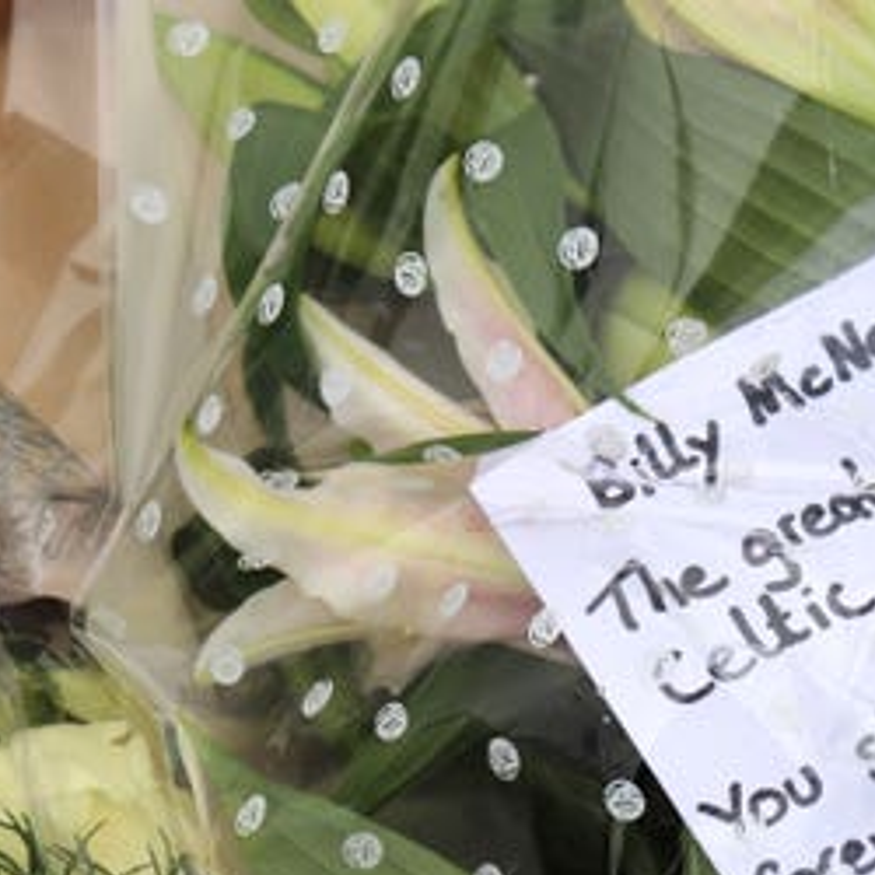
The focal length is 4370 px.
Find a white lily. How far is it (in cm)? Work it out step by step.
Location: (355, 558)
Opposite edges: (201, 516), (526, 582)
Apparent size = √((526 - 201)² + (582 - 516)²) = 332 px
Physical size ≈ 7.5 cm
Distance = focal length × physical size / apparent size = 4370 × 7.5 / 332 = 98.7 cm
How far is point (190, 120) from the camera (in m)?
1.066
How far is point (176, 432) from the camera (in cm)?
102.9
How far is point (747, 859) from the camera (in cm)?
97.5
